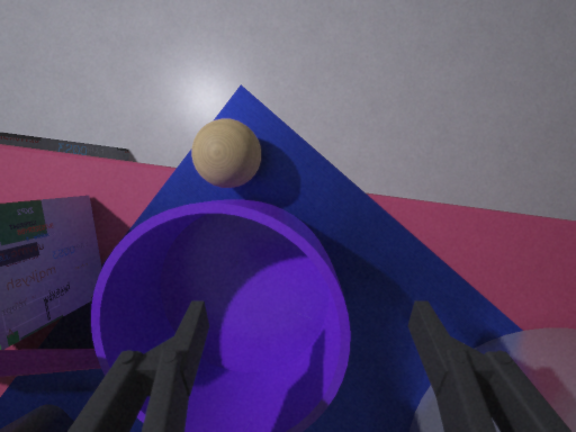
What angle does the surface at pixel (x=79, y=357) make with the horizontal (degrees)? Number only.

90

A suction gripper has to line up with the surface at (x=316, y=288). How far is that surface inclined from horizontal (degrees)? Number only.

0

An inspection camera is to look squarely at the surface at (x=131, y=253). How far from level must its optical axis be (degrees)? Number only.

2

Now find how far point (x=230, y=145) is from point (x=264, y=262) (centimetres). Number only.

8

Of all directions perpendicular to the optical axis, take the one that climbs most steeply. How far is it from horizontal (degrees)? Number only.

9

